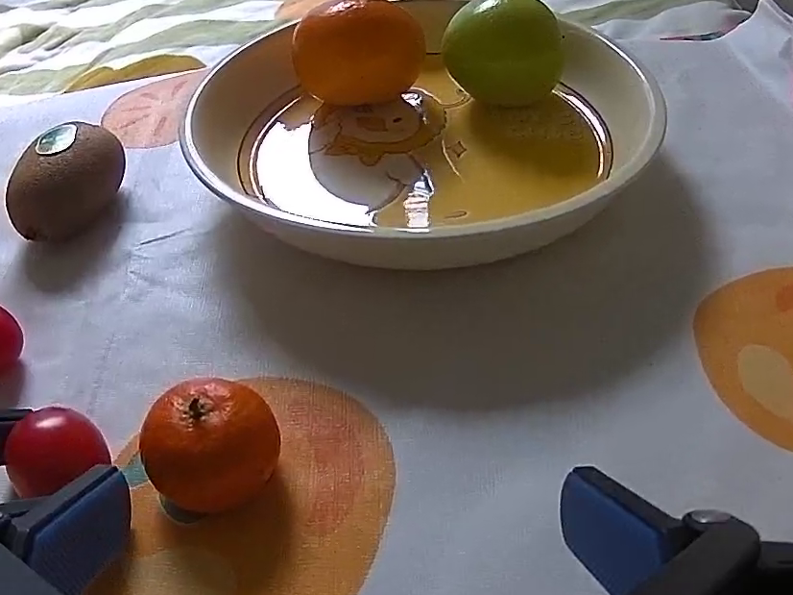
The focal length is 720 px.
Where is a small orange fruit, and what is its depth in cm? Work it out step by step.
Position in the image: (354, 49)
Opposite edges: (292, 52), (425, 52)
Size in pixels = 425 - 292 = 133 px
Real size ~ 6.0 cm
Depth = focal length * real size / size in pixels = 720 * 6.0 / 133 = 32.5 cm
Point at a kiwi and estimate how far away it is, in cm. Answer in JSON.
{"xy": [66, 180], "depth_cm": 27.9}
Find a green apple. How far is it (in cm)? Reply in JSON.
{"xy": [503, 49], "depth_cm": 29.1}
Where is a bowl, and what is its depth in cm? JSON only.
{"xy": [428, 180], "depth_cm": 28.4}
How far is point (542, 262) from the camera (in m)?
0.252
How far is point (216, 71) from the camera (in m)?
0.314
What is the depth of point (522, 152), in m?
0.291
